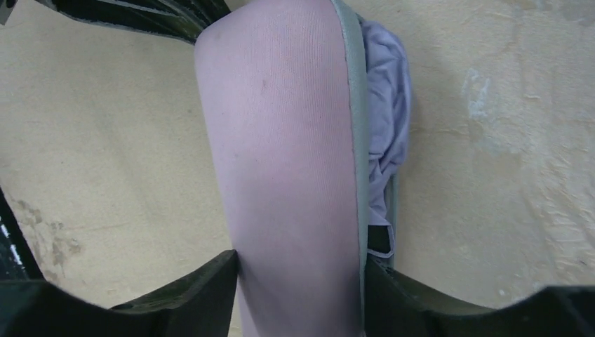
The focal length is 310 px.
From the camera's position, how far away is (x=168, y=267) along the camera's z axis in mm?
221

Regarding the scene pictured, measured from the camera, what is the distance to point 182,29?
146 mm

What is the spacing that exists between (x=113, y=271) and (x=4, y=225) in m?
0.118

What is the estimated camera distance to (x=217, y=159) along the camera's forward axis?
4.97 inches

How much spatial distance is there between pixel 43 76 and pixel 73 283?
0.168 meters

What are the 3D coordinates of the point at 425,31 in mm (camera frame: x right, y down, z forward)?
(62, -71, 152)

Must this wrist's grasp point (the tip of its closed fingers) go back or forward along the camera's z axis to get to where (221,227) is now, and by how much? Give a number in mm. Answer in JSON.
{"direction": "forward", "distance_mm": 57}

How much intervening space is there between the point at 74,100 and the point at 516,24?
282 millimetres

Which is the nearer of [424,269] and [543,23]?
[543,23]

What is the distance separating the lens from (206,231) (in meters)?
0.207

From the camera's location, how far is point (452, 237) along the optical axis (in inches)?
6.44

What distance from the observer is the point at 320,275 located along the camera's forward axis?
0.115 metres

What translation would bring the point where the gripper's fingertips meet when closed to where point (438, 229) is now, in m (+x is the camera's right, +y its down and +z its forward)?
(0.076, -0.005, 0.019)

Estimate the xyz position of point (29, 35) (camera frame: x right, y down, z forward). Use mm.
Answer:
(-205, -103, 226)

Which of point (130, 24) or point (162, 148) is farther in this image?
point (162, 148)

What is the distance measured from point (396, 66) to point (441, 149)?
0.213 ft

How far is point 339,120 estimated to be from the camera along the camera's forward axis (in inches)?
4.07

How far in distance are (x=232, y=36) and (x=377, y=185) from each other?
0.078 m

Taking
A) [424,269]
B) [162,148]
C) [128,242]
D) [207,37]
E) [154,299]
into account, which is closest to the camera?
[154,299]

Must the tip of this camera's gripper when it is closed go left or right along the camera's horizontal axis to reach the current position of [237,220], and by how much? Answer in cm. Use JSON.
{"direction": "left", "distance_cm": 2.5}

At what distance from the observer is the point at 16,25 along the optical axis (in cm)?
22.8

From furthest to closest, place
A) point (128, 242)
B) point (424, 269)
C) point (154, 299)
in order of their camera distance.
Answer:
point (128, 242), point (424, 269), point (154, 299)

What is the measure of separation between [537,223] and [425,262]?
0.190ft

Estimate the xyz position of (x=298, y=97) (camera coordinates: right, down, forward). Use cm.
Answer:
(-0.1, -2.6, 10.3)

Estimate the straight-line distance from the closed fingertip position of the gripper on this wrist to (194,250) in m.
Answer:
0.101

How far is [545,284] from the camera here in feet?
0.506
